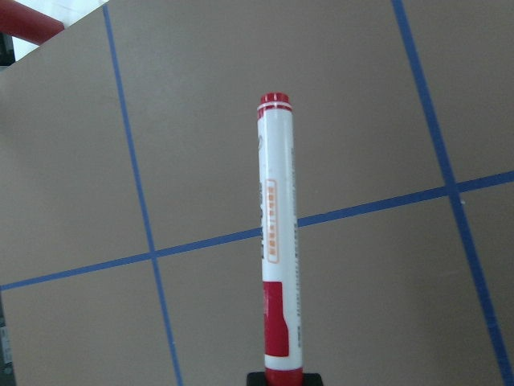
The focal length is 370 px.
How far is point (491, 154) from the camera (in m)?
0.342
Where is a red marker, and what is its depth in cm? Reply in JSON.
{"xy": [281, 273], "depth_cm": 13.6}
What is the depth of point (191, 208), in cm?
48.5
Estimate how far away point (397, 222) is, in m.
0.379
